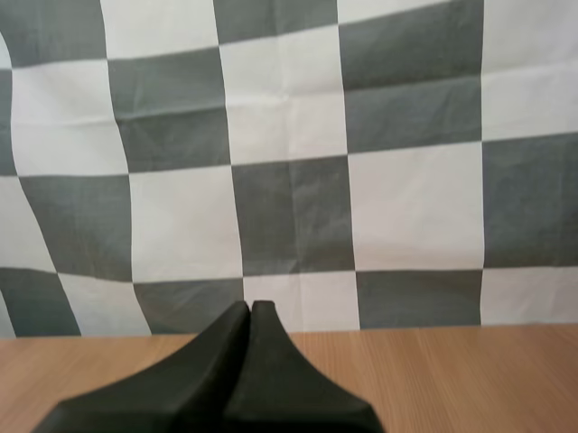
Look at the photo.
Q1. Find the depth of the brown wooden table at column 470, row 380. A rough figure will do.
A1. 369 mm

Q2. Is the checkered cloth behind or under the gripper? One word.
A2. Behind

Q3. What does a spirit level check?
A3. It checks whether a surface is perfectly horizontal or vertical.

Q4. How far back from the lens is the point at column 492, row 379? A rough figure will do.
A4. 367 mm

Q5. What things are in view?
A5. A checkered cloth, a brown tabletop and the dark gripper are in view.

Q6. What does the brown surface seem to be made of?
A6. It seems to be made of wood.

